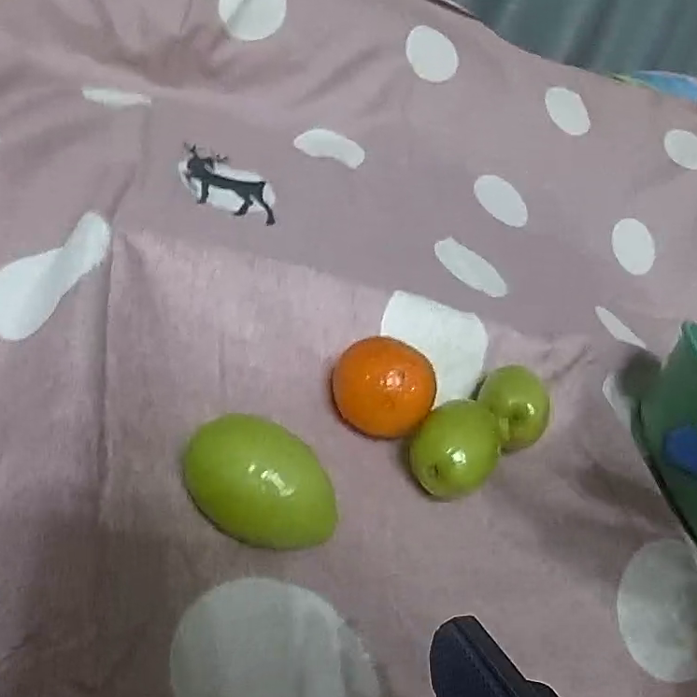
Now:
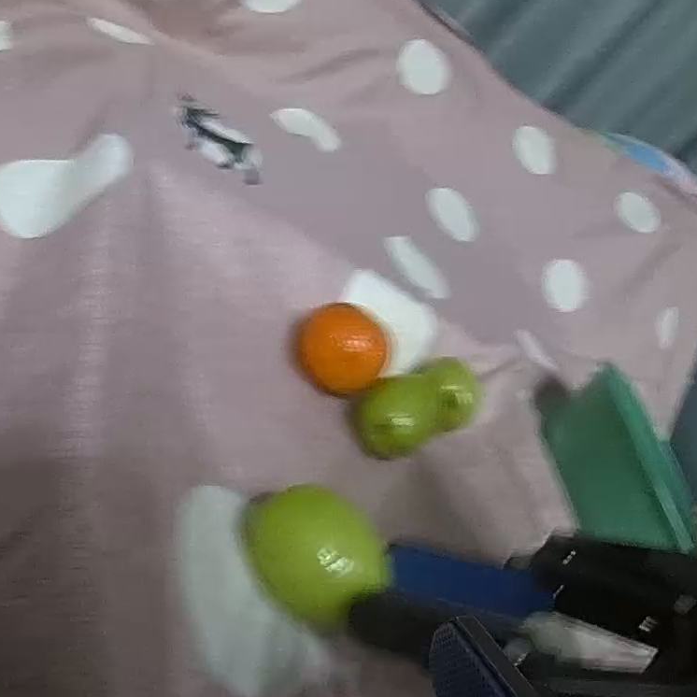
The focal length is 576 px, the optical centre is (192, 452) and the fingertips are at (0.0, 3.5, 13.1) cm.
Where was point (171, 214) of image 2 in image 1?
[167, 285]
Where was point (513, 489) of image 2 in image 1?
[605, 494]
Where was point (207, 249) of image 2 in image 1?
[213, 314]
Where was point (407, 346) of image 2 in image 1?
[460, 364]
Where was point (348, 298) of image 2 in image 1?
[380, 329]
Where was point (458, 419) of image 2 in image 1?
[529, 434]
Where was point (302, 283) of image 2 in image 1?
[327, 325]
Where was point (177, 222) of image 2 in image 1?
[175, 293]
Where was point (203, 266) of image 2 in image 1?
[210, 334]
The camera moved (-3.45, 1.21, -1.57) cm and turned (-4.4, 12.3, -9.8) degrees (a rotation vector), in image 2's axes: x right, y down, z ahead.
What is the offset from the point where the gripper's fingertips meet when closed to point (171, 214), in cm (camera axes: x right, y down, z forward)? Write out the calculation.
In image 1: (167, 285)
Lens distortion: noticeable, but triangulation still works here
Without the rotation = (167, 285) rotated by (4.4, -12.3, 9.8) degrees = (73, 218)
Disparity in x = 73 - 171 = -98 px
Pixels from centre = 73 - 192 = -119 px
Depth = (focal length × move right - pixels from centre × move ahead) / disparity = (576 × (-3.45) - (-119) × (-1.57)) / (-98) = (-1987.2 - 186.83) / (-98) = -2174.03 / (-98) = 22.2 cm
Right of the camera ≈ -0.9 cm
Down from the camera ≈ -9.7 cm
Offset = (right, down, depth) - fingertips = (-0.9, -9.7, 22.2) - (0.0, 3.5, 13.1) = (-0.9, -13.2, 9.1) cm
Is that point where the fingertips would close? no
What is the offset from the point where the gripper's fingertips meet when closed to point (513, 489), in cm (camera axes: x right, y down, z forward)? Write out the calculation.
In image 1: (605, 494)
Lens distortion: too large to triangulate
Depth ≈ 29.0 cm
Right of the camera ≈ 18.2 cm
Down from the camera ≈ 2.1 cm
Offset = (right, down, depth) - fingertips = (18.2, 2.1, 29.0) - (0.0, 3.5, 13.1) = (18.2, -1.4, 15.9) cm
Is that point where the fingertips would close? no
